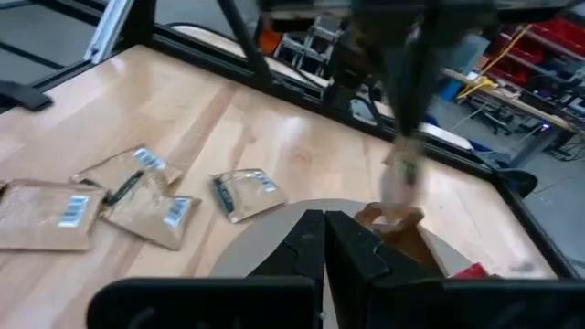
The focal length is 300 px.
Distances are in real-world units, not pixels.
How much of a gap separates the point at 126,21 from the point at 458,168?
2.088 feet

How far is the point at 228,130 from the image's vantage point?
1.309ft

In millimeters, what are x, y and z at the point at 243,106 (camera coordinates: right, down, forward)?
(-79, -92, 459)

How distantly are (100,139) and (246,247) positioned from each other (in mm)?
192

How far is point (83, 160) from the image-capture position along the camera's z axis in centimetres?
27.9

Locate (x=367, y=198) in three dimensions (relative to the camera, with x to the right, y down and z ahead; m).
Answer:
(0.100, 0.045, 0.399)

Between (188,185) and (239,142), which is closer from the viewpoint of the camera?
(188,185)

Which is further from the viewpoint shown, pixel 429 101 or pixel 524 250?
pixel 524 250

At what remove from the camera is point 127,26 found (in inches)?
17.97

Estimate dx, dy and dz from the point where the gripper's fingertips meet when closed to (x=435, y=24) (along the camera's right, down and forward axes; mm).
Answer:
(64, -93, 45)

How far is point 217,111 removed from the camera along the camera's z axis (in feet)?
1.385

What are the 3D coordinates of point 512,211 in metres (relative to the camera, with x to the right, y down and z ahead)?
(0.393, 0.083, 0.525)

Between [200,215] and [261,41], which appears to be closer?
[200,215]

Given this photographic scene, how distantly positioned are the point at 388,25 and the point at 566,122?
264.1 centimetres

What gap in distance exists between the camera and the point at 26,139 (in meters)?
0.272

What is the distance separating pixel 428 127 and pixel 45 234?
69.2 cm

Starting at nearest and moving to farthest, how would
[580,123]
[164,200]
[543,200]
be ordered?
[164,200]
[580,123]
[543,200]

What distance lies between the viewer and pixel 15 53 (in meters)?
1.547

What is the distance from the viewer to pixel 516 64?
340.7cm

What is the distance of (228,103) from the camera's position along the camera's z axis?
44.9 cm

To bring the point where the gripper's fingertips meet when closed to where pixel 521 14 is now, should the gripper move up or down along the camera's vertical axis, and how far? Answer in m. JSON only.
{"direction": "up", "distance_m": 0.114}

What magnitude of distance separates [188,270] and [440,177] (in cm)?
45.3

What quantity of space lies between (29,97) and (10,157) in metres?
0.082

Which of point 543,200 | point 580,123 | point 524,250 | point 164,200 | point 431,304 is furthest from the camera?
point 543,200

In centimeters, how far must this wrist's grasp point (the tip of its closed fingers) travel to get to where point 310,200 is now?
24.6

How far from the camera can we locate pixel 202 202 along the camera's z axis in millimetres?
293

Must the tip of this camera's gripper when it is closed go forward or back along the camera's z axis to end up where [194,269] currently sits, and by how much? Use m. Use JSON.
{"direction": "forward", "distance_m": 0.131}
